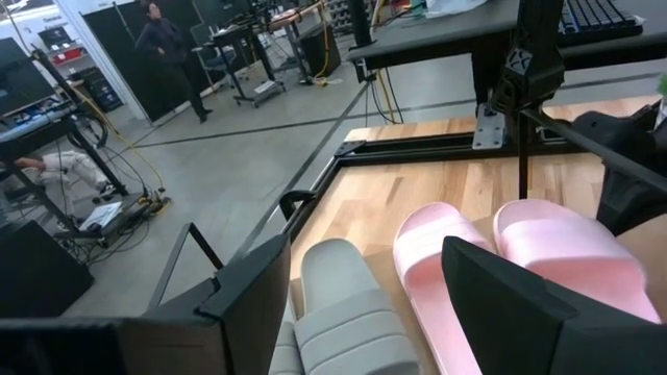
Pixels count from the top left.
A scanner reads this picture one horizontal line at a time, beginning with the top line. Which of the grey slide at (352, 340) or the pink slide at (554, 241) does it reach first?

The pink slide

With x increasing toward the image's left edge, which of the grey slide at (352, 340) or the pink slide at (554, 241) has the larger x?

The grey slide

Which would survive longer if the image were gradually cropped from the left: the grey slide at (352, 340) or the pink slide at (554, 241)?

The pink slide

